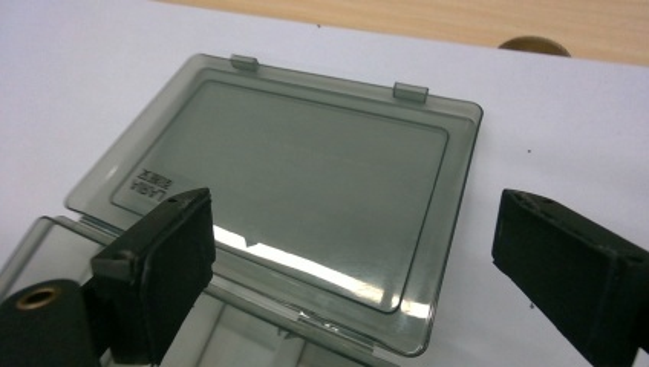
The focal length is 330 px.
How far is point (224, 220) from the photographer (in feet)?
0.634

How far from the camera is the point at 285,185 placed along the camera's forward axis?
19.6 cm

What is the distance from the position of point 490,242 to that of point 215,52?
8.94 inches

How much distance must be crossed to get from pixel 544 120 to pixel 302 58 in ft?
0.509

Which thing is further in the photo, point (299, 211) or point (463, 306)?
point (299, 211)

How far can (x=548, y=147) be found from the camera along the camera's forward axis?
17.5 centimetres

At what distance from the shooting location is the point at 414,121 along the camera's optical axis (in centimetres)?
19.6

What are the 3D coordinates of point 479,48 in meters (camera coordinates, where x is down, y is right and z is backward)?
(-0.085, 0.098, -0.207)

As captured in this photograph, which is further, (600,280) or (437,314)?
(437,314)

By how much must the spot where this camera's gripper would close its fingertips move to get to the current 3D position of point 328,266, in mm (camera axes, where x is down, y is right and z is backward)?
(35, -6, -60)

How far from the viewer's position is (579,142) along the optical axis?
173mm

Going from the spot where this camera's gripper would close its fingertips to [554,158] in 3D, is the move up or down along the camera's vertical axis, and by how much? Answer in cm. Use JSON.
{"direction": "up", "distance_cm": 2.2}

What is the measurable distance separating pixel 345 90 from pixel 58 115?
0.225 m

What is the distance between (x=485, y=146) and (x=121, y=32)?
0.989 ft

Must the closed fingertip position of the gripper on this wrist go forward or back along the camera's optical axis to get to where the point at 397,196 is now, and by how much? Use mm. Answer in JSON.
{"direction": "forward", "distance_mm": 69}

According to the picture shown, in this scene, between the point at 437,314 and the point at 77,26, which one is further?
the point at 77,26

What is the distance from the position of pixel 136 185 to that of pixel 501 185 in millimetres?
208

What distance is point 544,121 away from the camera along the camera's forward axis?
0.181 metres

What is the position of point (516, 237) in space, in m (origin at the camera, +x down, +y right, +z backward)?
(0.014, 0.051, -0.086)

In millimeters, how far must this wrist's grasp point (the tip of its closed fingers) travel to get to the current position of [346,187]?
77

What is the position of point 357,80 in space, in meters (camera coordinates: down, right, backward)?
(-0.068, 0.022, -0.217)

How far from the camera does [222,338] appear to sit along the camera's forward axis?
169mm

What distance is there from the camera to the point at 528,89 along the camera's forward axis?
19.0 cm

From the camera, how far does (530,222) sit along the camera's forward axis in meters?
0.081

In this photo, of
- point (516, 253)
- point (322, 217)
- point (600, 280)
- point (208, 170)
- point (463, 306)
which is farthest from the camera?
point (208, 170)

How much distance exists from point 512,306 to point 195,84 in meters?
0.239

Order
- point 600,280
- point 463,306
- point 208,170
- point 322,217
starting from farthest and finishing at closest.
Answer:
point 208,170
point 322,217
point 463,306
point 600,280
